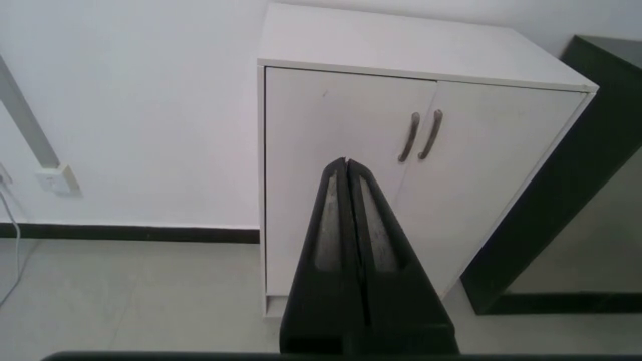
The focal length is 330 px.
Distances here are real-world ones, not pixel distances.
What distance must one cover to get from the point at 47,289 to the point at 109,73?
0.66m

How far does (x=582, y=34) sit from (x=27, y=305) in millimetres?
1493

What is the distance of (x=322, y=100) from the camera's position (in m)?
0.44

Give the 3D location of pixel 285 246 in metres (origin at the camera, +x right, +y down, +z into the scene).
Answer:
(-0.067, 0.127, 0.656)

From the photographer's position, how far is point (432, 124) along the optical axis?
1.597 feet

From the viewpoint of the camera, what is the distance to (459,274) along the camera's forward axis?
79.6 cm

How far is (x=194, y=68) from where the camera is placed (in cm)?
67.4

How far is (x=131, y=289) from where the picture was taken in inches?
36.40

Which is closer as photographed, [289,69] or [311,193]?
[289,69]

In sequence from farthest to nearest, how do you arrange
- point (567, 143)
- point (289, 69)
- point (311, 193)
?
1. point (567, 143)
2. point (311, 193)
3. point (289, 69)

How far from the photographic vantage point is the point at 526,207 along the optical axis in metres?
0.79

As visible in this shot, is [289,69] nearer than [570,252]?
Yes

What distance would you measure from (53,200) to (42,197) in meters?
0.03

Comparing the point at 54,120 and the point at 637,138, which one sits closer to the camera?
the point at 637,138

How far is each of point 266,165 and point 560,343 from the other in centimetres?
105.2

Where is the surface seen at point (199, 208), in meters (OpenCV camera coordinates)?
(-0.349, 0.074, 0.953)

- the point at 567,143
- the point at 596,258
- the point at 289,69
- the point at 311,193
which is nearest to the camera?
the point at 289,69

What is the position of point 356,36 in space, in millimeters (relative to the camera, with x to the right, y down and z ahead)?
(57, -223, 498)

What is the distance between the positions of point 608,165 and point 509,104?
29.4 cm

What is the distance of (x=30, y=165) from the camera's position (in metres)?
0.82

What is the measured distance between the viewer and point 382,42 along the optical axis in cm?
49.2

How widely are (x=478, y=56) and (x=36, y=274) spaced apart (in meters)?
1.23

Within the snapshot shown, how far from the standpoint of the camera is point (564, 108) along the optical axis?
1.616 feet
